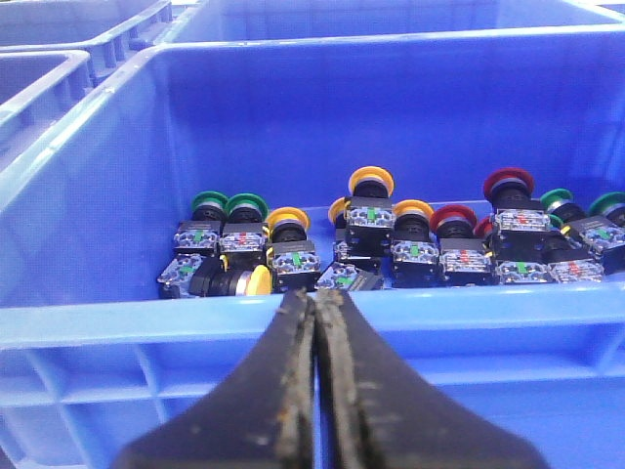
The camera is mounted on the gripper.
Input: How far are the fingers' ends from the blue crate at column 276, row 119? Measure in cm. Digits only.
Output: 32.1
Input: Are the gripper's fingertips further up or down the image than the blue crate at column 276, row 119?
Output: down
